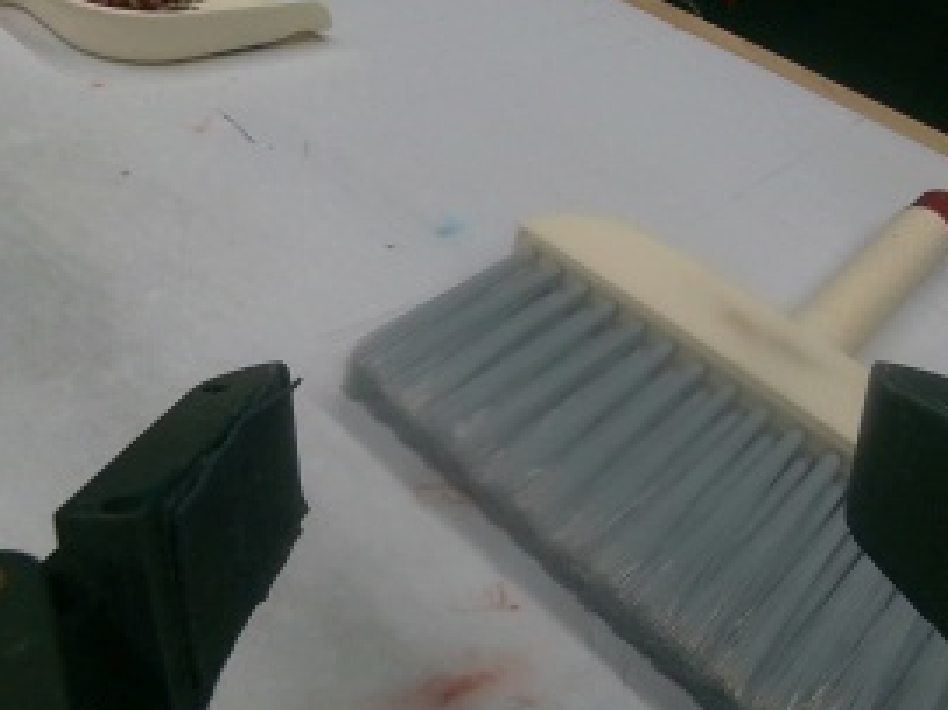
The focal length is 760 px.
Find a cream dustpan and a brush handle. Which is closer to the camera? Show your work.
Cream dustpan: pixel (243, 19), depth ≈ 29.8 cm
Brush handle: pixel (893, 264), depth ≈ 25.5 cm
Compare the depths: 25.5 < 29.8
Closer to the camera: brush handle
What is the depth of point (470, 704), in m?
0.14
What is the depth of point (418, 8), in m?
0.38
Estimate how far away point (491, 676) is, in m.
0.14
